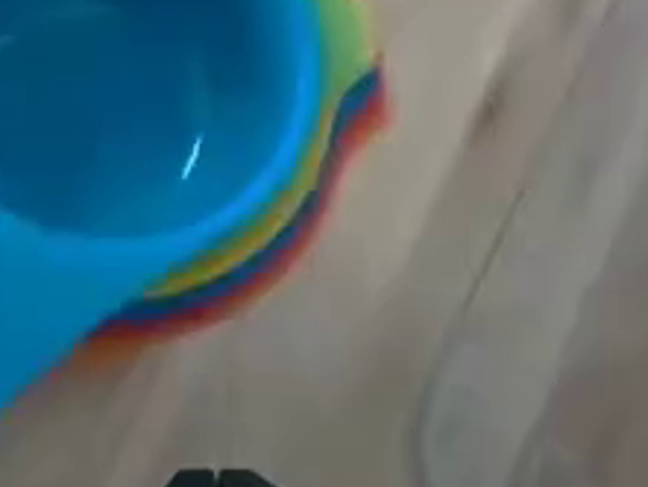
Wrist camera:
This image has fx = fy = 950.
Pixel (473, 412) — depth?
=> It's roughly 218 mm from the lens.
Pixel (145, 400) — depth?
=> It's roughly 187 mm from the lens.
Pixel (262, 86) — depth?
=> It's roughly 138 mm from the lens.
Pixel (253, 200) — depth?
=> It's roughly 133 mm from the lens.
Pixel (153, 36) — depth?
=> It's roughly 141 mm from the lens.
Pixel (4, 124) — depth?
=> It's roughly 133 mm from the lens.
